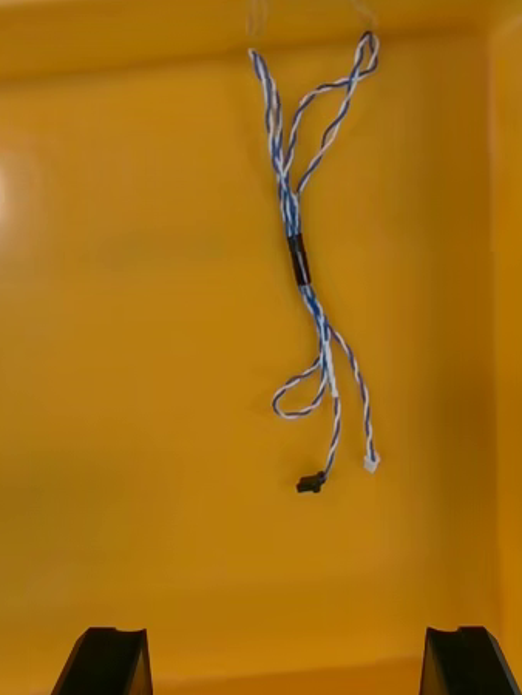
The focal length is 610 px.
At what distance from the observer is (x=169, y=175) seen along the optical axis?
0.747 feet

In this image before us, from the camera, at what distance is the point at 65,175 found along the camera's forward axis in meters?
0.229

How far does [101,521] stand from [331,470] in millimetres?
101

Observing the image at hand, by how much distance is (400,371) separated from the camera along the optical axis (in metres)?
0.244

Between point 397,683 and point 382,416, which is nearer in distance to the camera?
point 382,416

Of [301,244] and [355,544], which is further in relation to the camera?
[355,544]

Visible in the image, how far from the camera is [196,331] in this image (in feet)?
0.795

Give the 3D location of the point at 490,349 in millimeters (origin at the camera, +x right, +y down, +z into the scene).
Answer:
(92, 1, 241)

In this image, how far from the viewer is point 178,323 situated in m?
0.242

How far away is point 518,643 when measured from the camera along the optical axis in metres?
0.258

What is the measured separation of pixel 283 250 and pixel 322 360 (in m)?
0.046

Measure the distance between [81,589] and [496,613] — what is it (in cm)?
18.9

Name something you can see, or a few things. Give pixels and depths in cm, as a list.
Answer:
- bin floor [84, 365]: 24.7 cm

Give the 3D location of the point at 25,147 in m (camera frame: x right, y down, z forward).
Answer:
(-0.086, -0.073, 0.227)

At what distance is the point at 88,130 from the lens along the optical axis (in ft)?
0.736

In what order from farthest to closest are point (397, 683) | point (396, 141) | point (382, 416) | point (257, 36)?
1. point (397, 683)
2. point (382, 416)
3. point (396, 141)
4. point (257, 36)

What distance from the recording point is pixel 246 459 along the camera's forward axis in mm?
256

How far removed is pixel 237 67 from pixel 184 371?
115 mm
